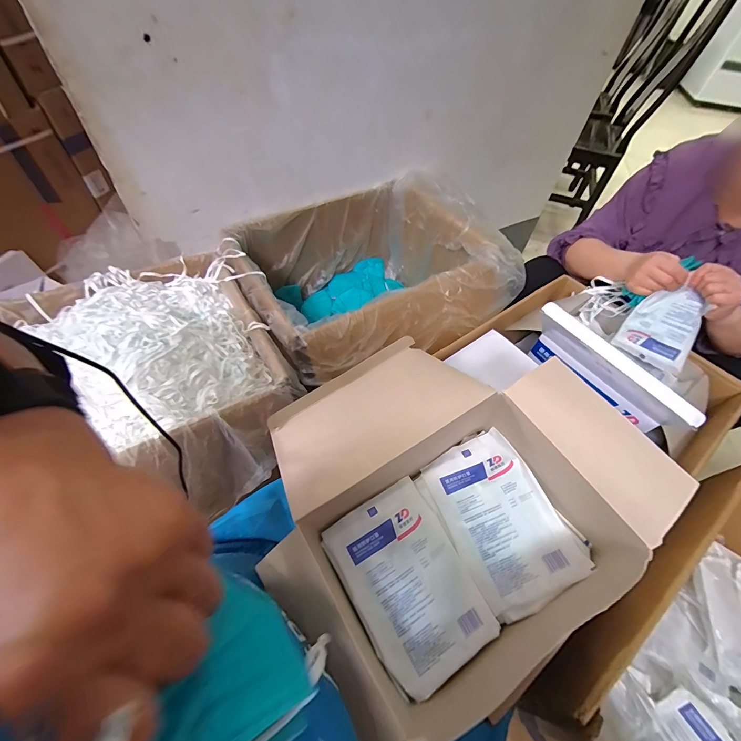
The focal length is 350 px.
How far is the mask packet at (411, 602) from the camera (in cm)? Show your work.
Endpoints: (357, 506), (455, 673)
Real size ≈ 22.1 cm
Apparent size = √((455 - 357)² + (673 - 506)²) = 194 px
Distance = focal length · real size / apparent size = 350 · 22.1 / 194 = 39.9 cm
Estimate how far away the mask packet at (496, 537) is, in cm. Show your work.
Endpoints: (457, 445), (552, 600)
Real size ≈ 22.3 cm
Apparent size = √((552 - 457)² + (600 - 445)²) = 182 px
Distance = focal length · real size / apparent size = 350 · 22.3 / 182 = 42.9 cm
